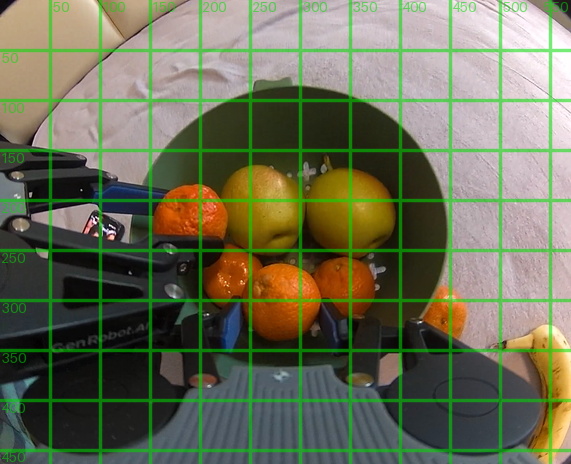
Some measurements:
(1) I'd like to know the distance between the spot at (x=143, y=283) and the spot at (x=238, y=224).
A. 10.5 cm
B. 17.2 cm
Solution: A
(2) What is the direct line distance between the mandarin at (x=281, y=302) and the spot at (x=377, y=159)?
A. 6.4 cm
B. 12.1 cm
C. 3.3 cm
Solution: B
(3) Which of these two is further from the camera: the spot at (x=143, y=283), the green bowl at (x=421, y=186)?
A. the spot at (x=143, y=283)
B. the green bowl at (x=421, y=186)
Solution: B
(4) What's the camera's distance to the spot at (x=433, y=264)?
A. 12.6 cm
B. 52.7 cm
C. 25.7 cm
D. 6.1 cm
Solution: A
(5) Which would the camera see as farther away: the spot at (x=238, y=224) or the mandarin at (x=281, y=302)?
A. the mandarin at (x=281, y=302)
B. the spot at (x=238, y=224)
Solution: B
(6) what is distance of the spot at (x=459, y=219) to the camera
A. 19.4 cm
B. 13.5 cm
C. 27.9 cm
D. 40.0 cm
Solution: A
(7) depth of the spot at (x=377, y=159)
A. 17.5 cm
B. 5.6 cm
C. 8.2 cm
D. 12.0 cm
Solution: A
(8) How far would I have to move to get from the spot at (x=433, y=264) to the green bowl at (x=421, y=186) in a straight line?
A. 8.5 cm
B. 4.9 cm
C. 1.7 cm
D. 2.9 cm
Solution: B
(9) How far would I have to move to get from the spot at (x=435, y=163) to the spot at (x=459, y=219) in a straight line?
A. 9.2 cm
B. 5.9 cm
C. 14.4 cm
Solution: B
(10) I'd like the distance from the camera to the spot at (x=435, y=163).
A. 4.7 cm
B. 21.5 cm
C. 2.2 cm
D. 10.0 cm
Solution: B
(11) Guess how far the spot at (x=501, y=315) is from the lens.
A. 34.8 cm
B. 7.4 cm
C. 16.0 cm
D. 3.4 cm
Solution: C
